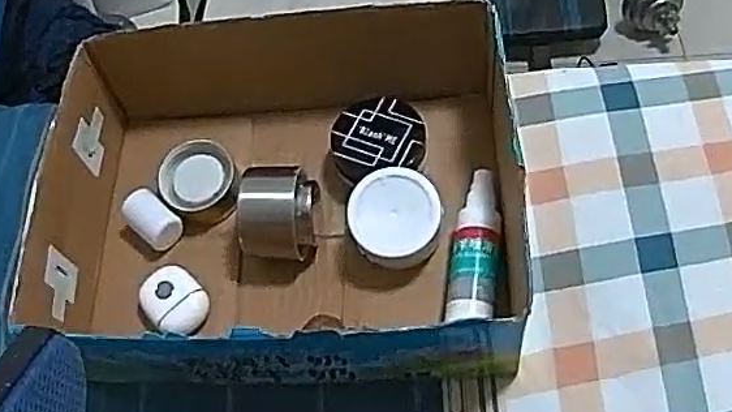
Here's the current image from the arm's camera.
A person faces the camera. To push the white cylinder at (150, 219) toward the white-lidded jar, which way should they slide it, their right or left?

Left.

When the open cardboard box at (43, 226) is dragged toward the photo's centre, which side of it leads, left or right?

Right.

When the steel cup and the white-lidded jar are slid together sideways, which edge of the white-lidded jar makes contact, left or right?

Left.

Swiping on a touchscreen showing this image from the spray bottle at (476, 245) straight over to the steel cup, would the swipe go right or left?

Left.

